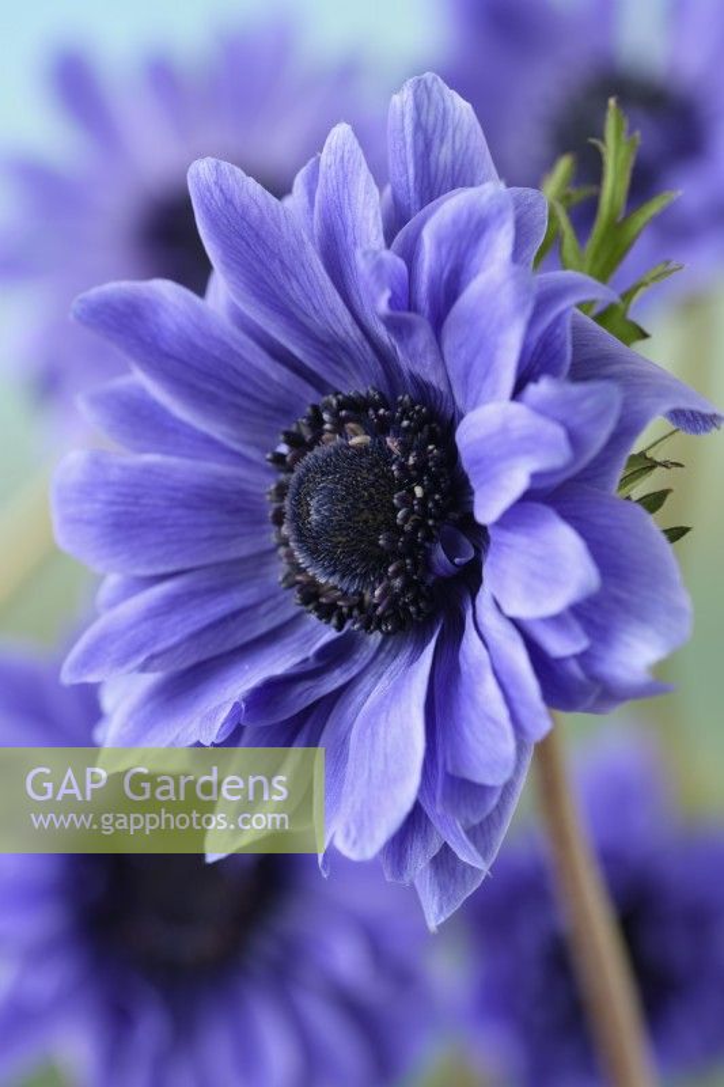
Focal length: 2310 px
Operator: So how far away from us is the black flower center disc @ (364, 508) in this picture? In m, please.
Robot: 0.192
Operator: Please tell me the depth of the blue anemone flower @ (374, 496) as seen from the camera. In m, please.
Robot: 0.192
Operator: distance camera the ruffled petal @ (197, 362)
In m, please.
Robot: 0.189
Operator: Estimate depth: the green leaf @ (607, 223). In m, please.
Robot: 0.182
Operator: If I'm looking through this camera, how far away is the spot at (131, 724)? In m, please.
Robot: 0.183
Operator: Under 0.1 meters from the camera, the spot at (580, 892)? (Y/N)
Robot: N
